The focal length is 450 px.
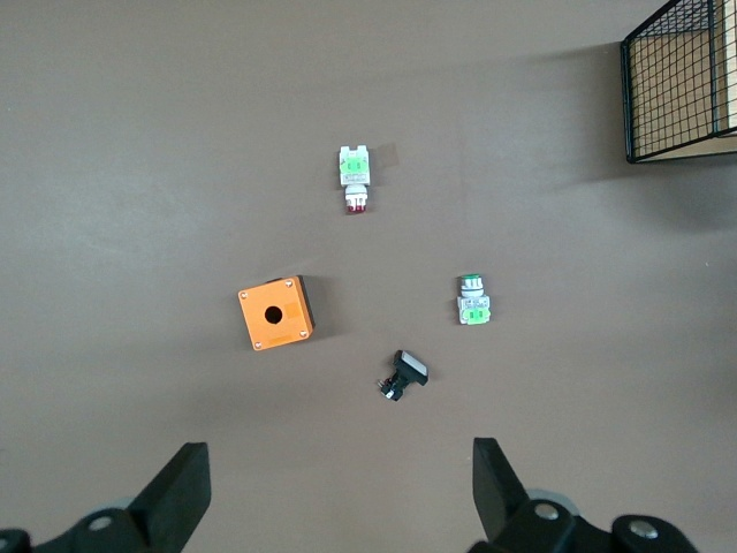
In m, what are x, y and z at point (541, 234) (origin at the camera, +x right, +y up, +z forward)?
(0.226, 0.063, 0.594)

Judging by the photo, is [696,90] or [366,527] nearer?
[696,90]

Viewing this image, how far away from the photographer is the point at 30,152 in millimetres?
586

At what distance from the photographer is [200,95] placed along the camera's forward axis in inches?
22.78

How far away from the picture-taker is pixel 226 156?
0.586 m

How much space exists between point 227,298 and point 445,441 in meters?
0.360

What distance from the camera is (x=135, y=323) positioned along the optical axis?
1.995 feet

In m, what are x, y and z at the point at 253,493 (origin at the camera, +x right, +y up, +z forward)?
(-0.168, -0.302, 0.631)

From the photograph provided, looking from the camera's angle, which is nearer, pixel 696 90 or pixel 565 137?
pixel 696 90

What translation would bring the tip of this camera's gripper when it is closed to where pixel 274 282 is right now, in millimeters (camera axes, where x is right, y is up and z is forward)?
(-107, 60, 375)

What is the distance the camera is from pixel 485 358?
0.611 m

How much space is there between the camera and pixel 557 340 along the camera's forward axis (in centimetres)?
60.8

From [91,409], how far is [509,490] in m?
0.674

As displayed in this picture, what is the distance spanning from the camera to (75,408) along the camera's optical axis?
2.033ft

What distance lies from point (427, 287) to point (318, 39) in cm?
35.2

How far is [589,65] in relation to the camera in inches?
22.58

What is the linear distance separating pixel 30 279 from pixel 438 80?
609 millimetres

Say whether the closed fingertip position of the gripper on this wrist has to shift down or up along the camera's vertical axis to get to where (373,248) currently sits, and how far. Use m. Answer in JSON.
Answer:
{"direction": "up", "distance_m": 0.106}

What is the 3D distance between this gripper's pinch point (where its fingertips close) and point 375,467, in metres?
0.504

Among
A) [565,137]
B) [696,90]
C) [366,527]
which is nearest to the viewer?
[696,90]

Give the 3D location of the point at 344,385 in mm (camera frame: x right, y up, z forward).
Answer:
(-38, -143, 615)

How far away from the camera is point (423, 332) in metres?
0.608

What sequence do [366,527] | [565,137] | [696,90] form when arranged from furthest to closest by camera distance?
[366,527], [565,137], [696,90]

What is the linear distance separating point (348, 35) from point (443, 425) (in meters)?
0.536

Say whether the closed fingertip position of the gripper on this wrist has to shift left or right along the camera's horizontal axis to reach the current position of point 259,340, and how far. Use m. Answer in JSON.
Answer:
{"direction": "left", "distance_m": 0.127}

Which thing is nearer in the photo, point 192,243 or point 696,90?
point 696,90

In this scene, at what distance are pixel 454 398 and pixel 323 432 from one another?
0.620ft
